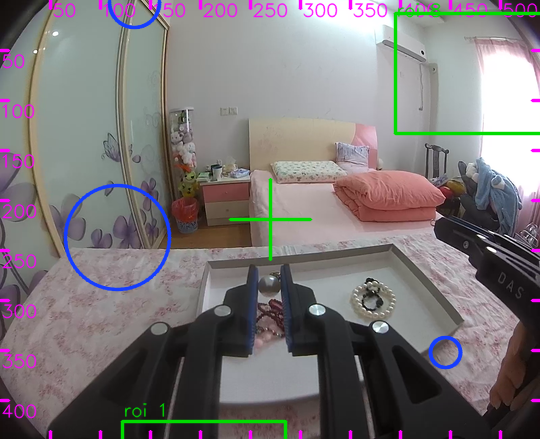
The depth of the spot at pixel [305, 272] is 1.0 feet.
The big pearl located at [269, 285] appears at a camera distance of 0.4 feet.
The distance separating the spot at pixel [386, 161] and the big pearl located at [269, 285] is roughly 9.3 feet.
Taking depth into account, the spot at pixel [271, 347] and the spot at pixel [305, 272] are 0.5 feet apart.
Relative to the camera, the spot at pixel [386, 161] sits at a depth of 7.7 feet.
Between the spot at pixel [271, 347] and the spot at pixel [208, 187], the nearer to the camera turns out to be the spot at pixel [271, 347].
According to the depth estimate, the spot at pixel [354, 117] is 6.7 feet from the camera.
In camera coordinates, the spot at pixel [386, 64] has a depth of 5.8 feet.
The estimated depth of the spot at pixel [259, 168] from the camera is 6.9 feet.
